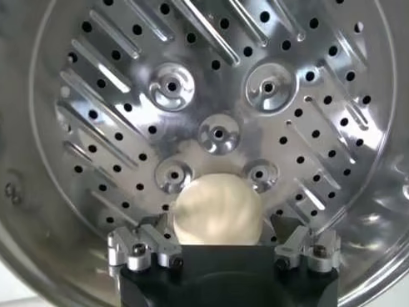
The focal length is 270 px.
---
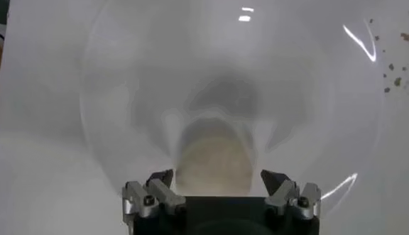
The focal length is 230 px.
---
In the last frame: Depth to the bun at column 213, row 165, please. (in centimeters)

The depth of the bun at column 213, row 165 is 25.8 centimeters.

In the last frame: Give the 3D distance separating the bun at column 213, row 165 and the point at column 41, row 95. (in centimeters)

In the real scene, the bun at column 213, row 165 and the point at column 41, row 95 are separated by 19.6 centimeters, point to point.

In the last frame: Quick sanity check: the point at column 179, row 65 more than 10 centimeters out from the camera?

yes

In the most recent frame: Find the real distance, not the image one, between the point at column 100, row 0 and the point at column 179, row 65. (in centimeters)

Between the point at column 100, row 0 and the point at column 179, row 65, the distance is 10.7 centimeters.

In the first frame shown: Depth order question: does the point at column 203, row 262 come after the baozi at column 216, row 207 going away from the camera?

no

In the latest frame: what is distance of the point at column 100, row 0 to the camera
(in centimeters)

The distance between the lens and the point at column 100, row 0 is 24.6 centimeters.

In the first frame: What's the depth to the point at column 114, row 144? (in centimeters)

Seen from the camera, the point at column 114, row 144 lies at a depth of 22.1 centimeters.

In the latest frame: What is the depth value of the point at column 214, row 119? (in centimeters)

From the lens, the point at column 214, row 119 is about 26.0 centimeters away.

